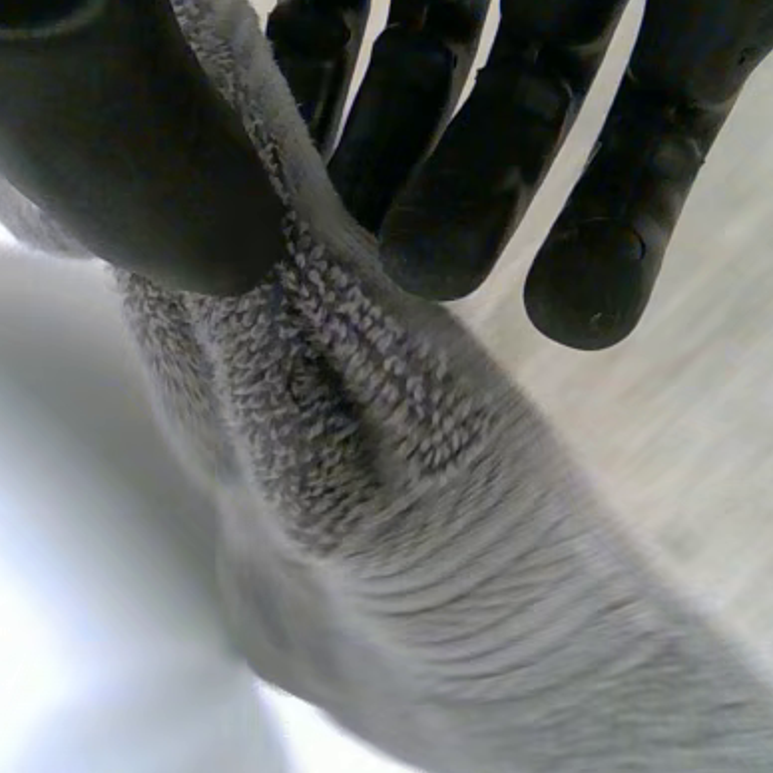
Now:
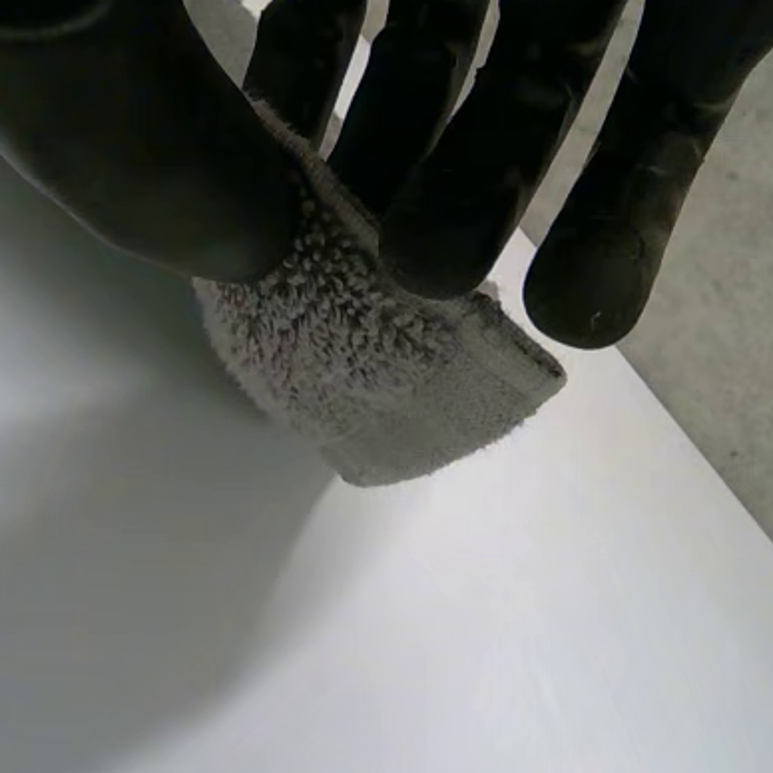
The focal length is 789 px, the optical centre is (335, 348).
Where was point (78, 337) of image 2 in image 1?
out of view
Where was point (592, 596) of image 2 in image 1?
out of view
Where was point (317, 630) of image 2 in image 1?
out of view
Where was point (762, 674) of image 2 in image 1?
out of view
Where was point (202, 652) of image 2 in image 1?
out of view
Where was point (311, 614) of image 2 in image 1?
out of view
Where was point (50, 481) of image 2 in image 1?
out of view
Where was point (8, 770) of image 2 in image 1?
out of view
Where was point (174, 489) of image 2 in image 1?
out of view
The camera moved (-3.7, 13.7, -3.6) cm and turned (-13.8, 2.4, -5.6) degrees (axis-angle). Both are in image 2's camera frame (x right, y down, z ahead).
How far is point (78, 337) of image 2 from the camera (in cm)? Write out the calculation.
Same point in image 1: out of view, so can't triangulate
Depth by eye ≈ 24.3 cm
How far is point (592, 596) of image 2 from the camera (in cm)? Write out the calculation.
Same point in image 1: out of view, so can't triangulate
Depth by eye ≈ 35.4 cm
